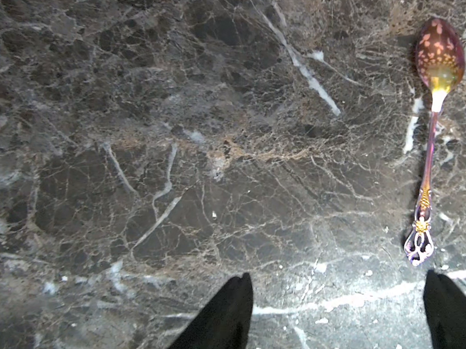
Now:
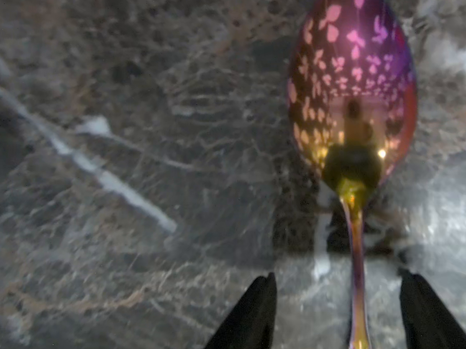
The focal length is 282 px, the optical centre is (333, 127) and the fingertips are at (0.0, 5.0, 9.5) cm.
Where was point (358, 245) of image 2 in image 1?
[433, 127]
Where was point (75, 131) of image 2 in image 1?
[306, 56]
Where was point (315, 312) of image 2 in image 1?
[400, 174]
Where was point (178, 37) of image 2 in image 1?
[368, 26]
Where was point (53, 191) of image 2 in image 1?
[281, 84]
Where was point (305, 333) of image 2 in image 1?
[392, 188]
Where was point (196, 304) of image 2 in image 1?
[336, 161]
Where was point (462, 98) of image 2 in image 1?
out of view
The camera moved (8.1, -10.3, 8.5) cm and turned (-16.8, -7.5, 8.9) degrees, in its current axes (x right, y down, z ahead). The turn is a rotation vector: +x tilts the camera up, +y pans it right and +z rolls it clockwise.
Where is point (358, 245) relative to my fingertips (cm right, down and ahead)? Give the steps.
In image 1: (433, 127)
Lens distortion: small
Corrected for the turn = (433, 127) rotated by (16.8, 7.5, -8.9) degrees = (476, 19)
Shift in y = 19 - 245 = -226 px
Pixels from centre = 19 - 127 = -108 px
Depth = (focal length * move down - pixels from centre * move ahead) / shift = (282 * (-10.3) - (-108) * 8.5) / (-226) = (-2904.6 - (-918)) / (-226) = -1986.6 / (-226) = 8.8 cm
Right of the camera ~ 0.8 cm
Down from the camera ~ 3.4 cm
Offset = (right, down, depth) - fingertips = (0.8, 3.4, 8.8) - (0.0, 5.0, 9.5) = (0.8, -1.6, -0.7) cm
Between the fingers? maybe
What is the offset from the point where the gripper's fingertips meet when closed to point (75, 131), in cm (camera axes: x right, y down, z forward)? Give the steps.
In image 1: (306, 56)
Lens distortion: small
Corrected for the turn = (306, 56) rotated by (16.8, 7.5, -8.9) degrees = (323, -38)
Shift in x = 323 - 75 = 248 px
Pixels from centre = 323 - 333 = -10 px
Depth = (focal length * move right - pixels from centre * move ahead) / shift = (282 * 8.1 - (-10) * 8.5) / 248 = (2284.2 - (-85)) / 248 = 2369.2 / 248 = 9.6 cm
Right of the camera = (x - centre x) * depth / focal length = (75 - 333) * 9.6 / 282 = -8.8 cm
Down from the camera = (y - centre y) * depth / focal length = (131 - 127) * 9.6 / 282 = 0.1 cm
Offset = (right, down, depth) - fingertips = (-8.8, 0.1, 9.6) - (0.0, 5.0, 9.5) = (-8.8, -4.9, 0.1) cm
Between the fingers? no
